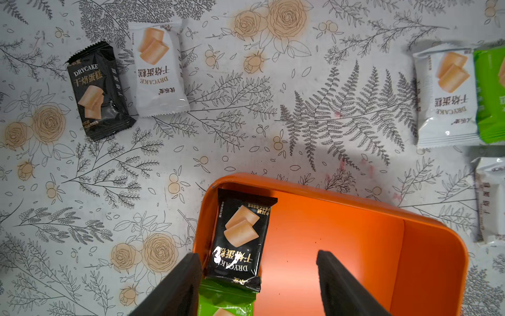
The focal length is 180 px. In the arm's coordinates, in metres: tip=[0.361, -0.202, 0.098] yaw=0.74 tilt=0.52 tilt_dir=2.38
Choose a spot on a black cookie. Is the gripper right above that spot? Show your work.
Black cookie: pixel (240, 235)
Going straight down, the gripper lands at: (258, 225)
Error right in the image ≈ -0.016 m
Error up in the image ≈ -0.007 m
Image right, in the arm's axes = (cos(yaw), sin(yaw)) = (cos(0.74), sin(0.74)) = (0.738, 0.674)
Image up, in the arm's axes = (-sin(yaw), cos(yaw)) = (-0.674, 0.738)
Move = error right × image right + error up × image up = -0.016 × (0.738, 0.674) + (-0.007) × (-0.674, 0.738) = (-0.007, -0.016) m
Target = tip + move = (0.361, -0.202) + (-0.007, -0.016) = (0.354, -0.218) m
Length of the move = √((-0.007)² + (-0.016)²) = 0.017 m
Lined up (within 0.02 m)? 0.017 < 0.02, so yes
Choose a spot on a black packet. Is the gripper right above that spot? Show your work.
Black packet: pixel (99, 90)
Going straight down, the gripper lands at: (258, 225)
Error right in the image ≈ -0.158 m
Error up in the image ≈ 0.120 m
Image right, in the arm's axes = (cos(yaw), sin(yaw)) = (cos(0.74), sin(0.74)) = (0.738, 0.674)
Image up, in the arm's axes = (-sin(yaw), cos(yaw)) = (-0.674, 0.738)
Move = error right × image right + error up × image up = -0.158 × (0.738, 0.674) + 0.120 × (-0.674, 0.738) = (-0.197, -0.018) m
Target = tip + move = (0.361, -0.202) + (-0.197, -0.018) = (0.164, -0.220) m
Length of the move = √((-0.197)² + (-0.018)²) = 0.198 m
Lined up (within 0.02 m)? 0.198 ≥ 0.02, so no
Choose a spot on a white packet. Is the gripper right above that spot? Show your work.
White packet: pixel (158, 68)
Going straight down, the gripper lands at: (258, 225)
Error right in the image ≈ -0.098 m
Error up in the image ≈ 0.138 m
Image right, in the arm's axes = (cos(yaw), sin(yaw)) = (cos(0.74), sin(0.74)) = (0.738, 0.674)
Image up, in the arm's axes = (-sin(yaw), cos(yaw)) = (-0.674, 0.738)
Move = error right × image right + error up × image up = -0.098 × (0.738, 0.674) + 0.138 × (-0.674, 0.738) = (-0.165, 0.036) m
Target = tip + move = (0.361, -0.202) + (-0.165, 0.036) = (0.196, -0.166) m
Length of the move = √((-0.165)² + 0.036²) = 0.169 m
Lined up (within 0.02 m)? 0.169 ≥ 0.02, so no
